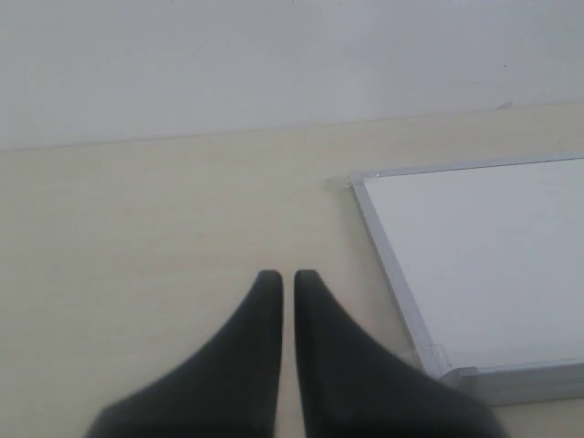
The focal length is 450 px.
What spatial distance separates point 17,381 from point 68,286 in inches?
3.73

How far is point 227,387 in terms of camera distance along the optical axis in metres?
0.062

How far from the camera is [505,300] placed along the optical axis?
366 millimetres

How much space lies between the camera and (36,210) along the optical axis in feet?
1.639

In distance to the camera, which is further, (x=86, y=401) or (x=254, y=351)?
(x=86, y=401)

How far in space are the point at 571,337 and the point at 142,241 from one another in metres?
0.374

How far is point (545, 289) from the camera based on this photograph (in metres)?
0.375

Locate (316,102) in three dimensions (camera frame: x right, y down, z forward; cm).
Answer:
(3.7, -13.8, 64.3)

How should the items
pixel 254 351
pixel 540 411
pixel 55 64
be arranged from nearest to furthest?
pixel 254 351
pixel 540 411
pixel 55 64

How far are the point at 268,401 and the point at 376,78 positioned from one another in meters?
0.609

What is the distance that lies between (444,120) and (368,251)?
0.330m

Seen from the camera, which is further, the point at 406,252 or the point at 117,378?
the point at 406,252

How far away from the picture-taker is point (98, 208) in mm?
497

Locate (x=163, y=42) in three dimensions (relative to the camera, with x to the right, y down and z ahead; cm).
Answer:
(-16.0, -19.8, 57.3)

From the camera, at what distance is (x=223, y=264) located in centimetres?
41.1

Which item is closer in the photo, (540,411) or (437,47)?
(540,411)

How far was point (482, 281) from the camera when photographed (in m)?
0.385

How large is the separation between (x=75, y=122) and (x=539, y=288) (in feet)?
1.933

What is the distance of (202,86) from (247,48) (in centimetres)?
8.0

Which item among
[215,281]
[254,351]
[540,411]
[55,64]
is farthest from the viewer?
[55,64]

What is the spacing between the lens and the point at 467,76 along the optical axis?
642 millimetres

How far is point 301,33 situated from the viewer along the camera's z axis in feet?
1.915

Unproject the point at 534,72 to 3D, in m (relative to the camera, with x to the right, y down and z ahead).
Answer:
(0.348, -0.180, 0.648)
